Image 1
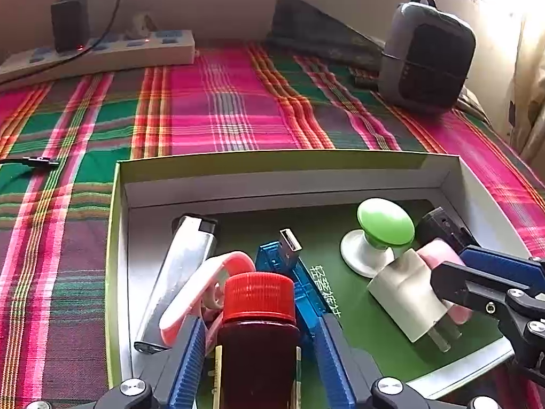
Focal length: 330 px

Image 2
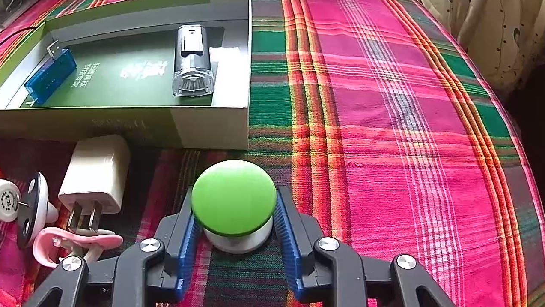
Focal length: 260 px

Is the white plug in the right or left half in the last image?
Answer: left
